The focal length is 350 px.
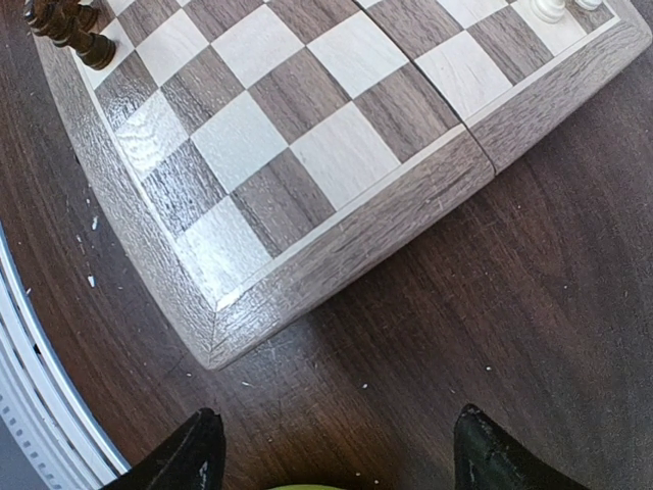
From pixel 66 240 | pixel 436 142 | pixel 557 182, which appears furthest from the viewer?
pixel 66 240

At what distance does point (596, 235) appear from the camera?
0.140 meters

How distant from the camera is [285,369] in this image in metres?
0.157

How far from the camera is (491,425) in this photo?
7.5cm

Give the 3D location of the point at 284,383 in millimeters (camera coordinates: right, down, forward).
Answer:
(-23, 68, 157)

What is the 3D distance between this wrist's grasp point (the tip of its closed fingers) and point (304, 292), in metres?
0.052

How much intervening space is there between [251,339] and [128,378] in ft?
0.331

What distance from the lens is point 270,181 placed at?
12.7 centimetres

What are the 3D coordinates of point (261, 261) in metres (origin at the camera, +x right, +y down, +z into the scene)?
(-0.026, 0.007, 0.129)

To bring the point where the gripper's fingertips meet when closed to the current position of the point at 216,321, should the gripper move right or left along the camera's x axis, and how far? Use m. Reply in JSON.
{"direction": "left", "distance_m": 0.048}

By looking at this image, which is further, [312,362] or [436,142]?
[312,362]

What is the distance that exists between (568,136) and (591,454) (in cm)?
18.9

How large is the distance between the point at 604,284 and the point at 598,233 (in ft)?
0.089

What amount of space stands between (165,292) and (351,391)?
9.6 cm

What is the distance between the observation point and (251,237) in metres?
0.129

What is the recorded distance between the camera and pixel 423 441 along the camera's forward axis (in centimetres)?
15.3

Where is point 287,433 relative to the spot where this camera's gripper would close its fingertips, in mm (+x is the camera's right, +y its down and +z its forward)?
(-24, 43, 66)

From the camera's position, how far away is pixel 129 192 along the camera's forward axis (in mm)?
133

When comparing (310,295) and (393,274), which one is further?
(393,274)

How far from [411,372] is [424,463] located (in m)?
0.058

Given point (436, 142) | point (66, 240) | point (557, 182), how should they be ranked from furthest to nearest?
point (66, 240)
point (557, 182)
point (436, 142)

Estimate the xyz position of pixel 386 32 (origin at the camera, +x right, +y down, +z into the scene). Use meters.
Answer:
(0.022, -0.084, 0.119)

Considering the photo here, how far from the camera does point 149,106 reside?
0.130 meters

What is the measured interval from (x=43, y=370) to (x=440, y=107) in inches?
11.22

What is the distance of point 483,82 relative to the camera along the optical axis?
0.117 m

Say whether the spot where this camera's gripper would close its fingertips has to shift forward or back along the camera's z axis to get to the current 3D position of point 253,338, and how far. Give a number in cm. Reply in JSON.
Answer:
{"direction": "forward", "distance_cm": 3.8}

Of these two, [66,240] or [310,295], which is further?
[66,240]
